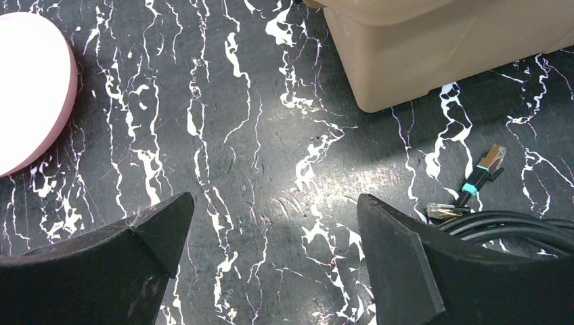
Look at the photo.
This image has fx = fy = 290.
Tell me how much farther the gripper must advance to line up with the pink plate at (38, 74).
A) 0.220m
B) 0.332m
A

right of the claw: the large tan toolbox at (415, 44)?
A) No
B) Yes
B

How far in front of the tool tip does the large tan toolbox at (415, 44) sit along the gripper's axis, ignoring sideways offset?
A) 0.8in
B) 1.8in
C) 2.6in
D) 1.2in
C

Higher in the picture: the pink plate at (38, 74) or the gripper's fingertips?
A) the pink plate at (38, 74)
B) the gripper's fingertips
A

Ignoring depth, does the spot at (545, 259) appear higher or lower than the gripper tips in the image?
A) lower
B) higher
A

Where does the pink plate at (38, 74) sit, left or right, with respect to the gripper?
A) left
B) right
A

